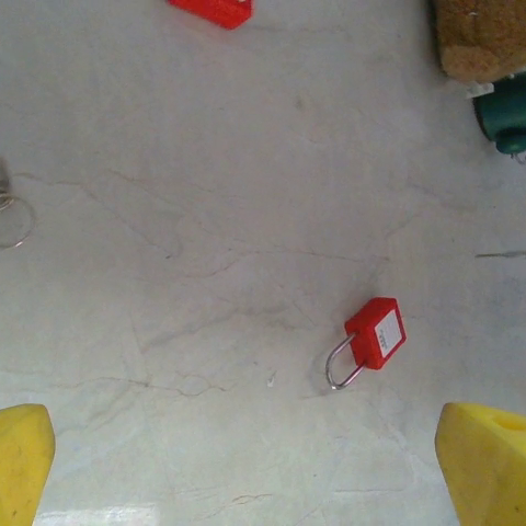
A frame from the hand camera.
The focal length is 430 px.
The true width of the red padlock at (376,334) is 4 cm.
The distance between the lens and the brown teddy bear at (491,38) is 37 cm.
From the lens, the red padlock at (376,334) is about 32 cm away.
